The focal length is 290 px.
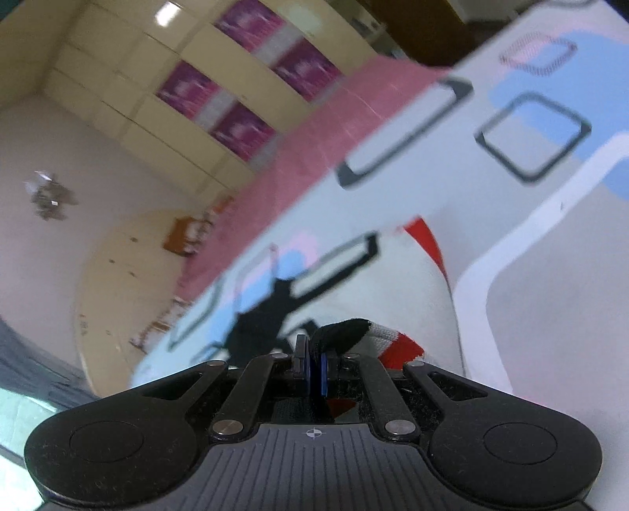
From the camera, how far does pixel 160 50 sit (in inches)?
61.50

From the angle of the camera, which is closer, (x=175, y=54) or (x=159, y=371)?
(x=159, y=371)

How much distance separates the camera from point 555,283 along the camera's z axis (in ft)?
0.50

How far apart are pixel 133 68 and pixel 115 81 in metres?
0.21

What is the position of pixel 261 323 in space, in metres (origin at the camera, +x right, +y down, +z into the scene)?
(-0.077, 0.068, 0.398)

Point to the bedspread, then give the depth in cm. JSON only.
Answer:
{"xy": [531, 256], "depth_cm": 17.5}

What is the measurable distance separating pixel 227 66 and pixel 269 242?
2.08 meters

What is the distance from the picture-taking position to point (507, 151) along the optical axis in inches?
9.20

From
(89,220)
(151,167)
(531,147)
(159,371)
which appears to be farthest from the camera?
(151,167)

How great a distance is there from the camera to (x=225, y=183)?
2448mm

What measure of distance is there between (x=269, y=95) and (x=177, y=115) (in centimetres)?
77.9

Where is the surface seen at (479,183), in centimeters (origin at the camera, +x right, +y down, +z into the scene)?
(15.8, -8.7, 24.6)

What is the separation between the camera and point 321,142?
50.15 inches

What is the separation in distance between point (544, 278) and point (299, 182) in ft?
3.72

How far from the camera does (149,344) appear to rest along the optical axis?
4.060 feet

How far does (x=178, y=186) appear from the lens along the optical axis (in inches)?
93.97

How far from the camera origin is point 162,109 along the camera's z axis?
1.91m

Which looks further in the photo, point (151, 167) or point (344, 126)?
point (151, 167)
